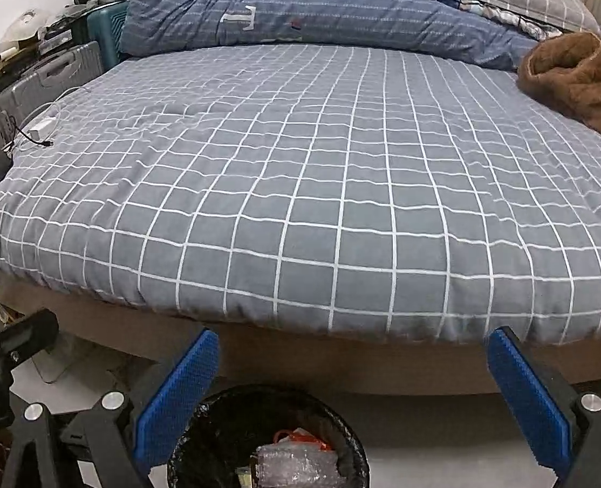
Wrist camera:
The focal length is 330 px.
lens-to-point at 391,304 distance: 0.270 metres
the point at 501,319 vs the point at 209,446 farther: the point at 209,446
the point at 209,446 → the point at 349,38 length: 1.109 metres
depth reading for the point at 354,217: 0.306 metres
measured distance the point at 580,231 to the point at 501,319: 0.159 metres
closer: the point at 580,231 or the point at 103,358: the point at 580,231
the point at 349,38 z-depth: 0.900 metres
